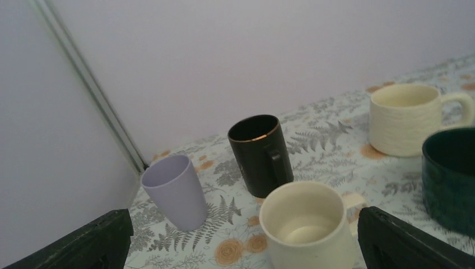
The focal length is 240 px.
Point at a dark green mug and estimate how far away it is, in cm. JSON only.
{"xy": [449, 145], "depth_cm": 27.9}
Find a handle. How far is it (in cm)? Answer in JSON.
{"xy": [460, 97], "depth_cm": 34.5}
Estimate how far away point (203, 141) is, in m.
0.655
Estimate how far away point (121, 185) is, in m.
0.574
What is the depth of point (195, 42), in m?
0.556
